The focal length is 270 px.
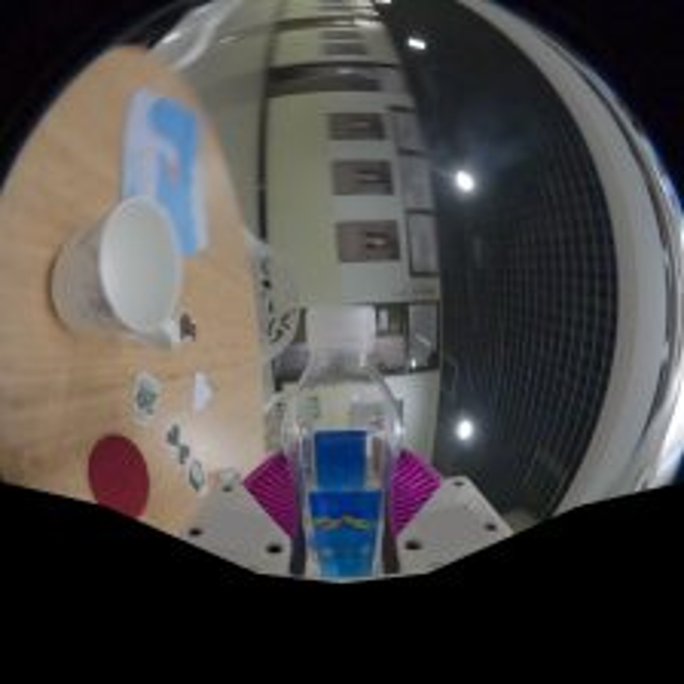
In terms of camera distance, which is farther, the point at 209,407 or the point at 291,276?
the point at 291,276

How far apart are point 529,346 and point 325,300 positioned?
296.3 cm

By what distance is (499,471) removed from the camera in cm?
225.8

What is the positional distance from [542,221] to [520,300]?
0.745 m

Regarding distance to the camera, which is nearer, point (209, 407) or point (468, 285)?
point (209, 407)

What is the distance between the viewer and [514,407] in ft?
6.845

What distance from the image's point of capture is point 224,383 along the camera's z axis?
0.486m

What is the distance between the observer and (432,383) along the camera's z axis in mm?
4294

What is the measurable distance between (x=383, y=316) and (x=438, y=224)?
1.676 m

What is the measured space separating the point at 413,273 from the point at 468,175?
6.128 feet

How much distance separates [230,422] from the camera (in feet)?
1.594

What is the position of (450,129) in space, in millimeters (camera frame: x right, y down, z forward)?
(1387, -2707, 2371)

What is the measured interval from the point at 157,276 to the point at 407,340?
422.1 centimetres

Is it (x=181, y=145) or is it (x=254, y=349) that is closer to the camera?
(x=181, y=145)

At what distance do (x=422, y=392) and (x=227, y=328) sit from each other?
422.7 cm

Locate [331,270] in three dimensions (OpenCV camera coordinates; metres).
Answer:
(-0.166, -1.075, 3.974)

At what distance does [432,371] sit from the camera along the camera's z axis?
4259mm

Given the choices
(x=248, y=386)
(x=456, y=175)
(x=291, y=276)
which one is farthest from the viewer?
(x=456, y=175)

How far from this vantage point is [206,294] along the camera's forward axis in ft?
1.411

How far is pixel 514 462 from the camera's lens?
6.614 feet

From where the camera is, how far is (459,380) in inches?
133.61

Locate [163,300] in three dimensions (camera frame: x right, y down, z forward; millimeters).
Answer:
(-131, -30, 163)

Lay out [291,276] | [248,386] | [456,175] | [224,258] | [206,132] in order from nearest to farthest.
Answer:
[206,132], [224,258], [248,386], [291,276], [456,175]
